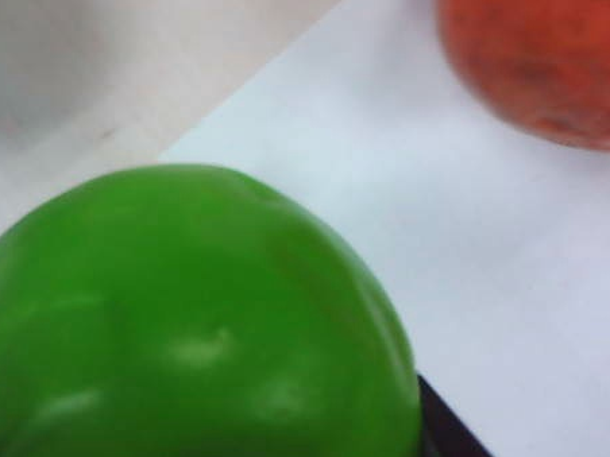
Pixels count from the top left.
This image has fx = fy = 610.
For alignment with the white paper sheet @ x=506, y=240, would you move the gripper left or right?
Right, that's it.
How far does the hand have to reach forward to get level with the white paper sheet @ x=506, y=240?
About 0.083 m, forward only.
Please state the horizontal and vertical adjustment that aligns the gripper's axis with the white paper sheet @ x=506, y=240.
It's 0.090 m to the right and 0.039 m down.
